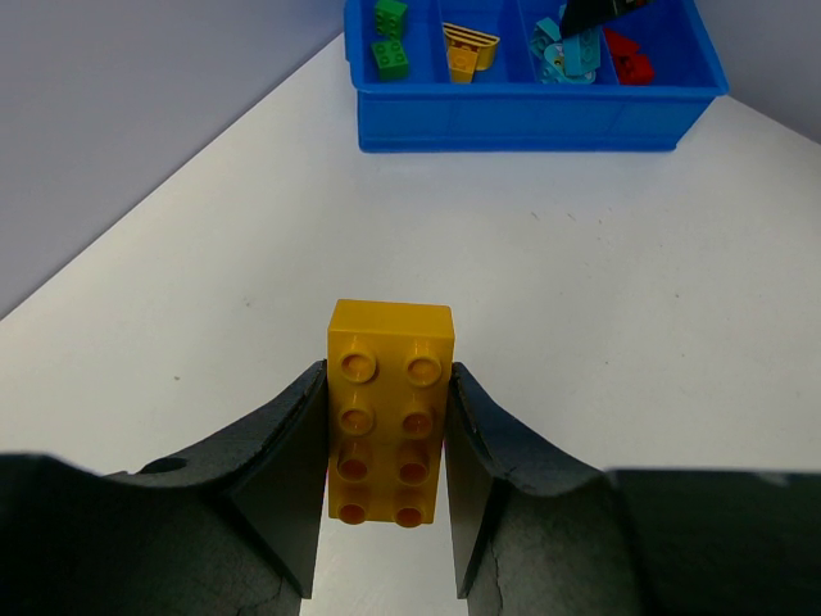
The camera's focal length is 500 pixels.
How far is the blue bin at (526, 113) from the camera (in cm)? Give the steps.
Actual size ≈ 34.6 cm
Opposite edges: (350, 76), (725, 76)
Apparent size = 725 − 350 = 375 px
Distance from the camera = focal length × actual size / apparent size = 500 × 34.6 / 375 = 46.1 cm
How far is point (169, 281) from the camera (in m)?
0.428
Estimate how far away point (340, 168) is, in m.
0.488
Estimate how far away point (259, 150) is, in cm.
48.9
